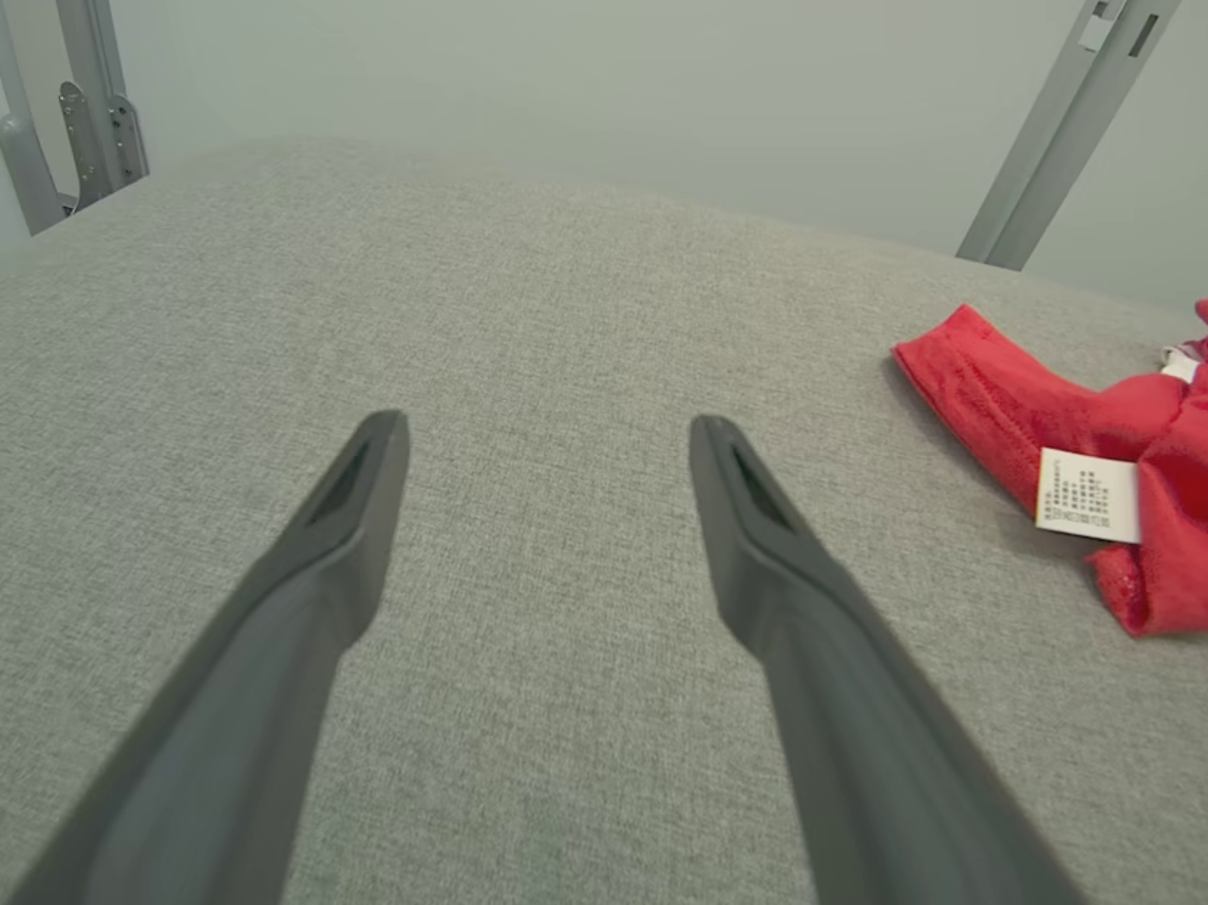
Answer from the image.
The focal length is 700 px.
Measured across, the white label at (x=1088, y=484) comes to 3.1 cm.
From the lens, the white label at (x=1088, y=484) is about 21.8 cm away.
